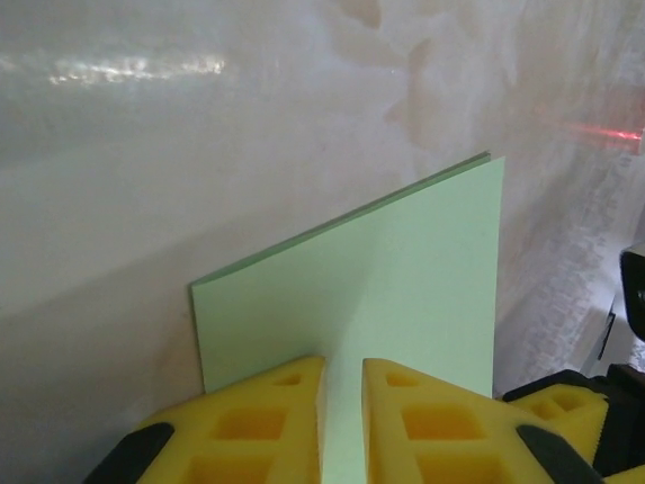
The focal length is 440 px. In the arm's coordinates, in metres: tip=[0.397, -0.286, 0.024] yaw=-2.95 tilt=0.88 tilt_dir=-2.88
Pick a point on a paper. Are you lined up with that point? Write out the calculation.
Paper: at (382, 270)
Spot straight below the gripper: (328, 369)
Gap right in the image ≈ 0.019 m
Gap up in the image ≈ 0.017 m
Image right, in the arm's axes = (cos(yaw), sin(yaw)) = (cos(-2.95), sin(-2.95)) = (-0.982, -0.190)
Image up, in the arm's axes = (-sin(yaw), cos(yaw)) = (0.190, -0.982)
Move = gap right · image right + gap up · image up = 0.019 · (-0.982, -0.190) + 0.017 · (0.190, -0.982) = (-0.015, -0.020) m
Target = tip + move = (0.397, -0.286) + (-0.015, -0.020) = (0.382, -0.306) m
Length of the move = √((-0.015)² + (-0.020)²) = 0.025 m
Lined up (within 0.02 m)? 0.025 ≥ 0.02, so no
